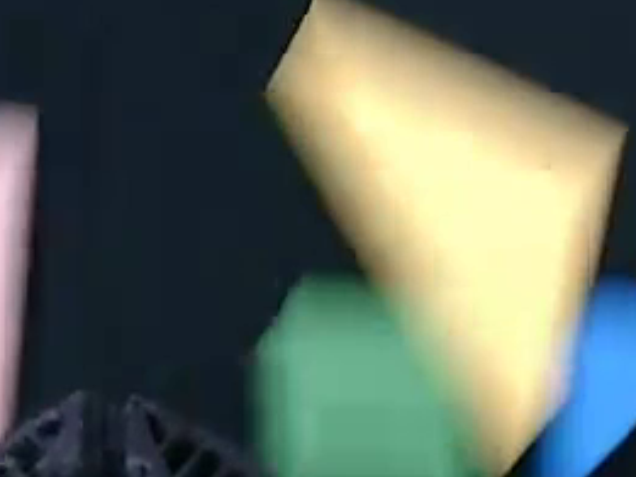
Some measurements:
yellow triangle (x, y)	(x=469, y=217)
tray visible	no
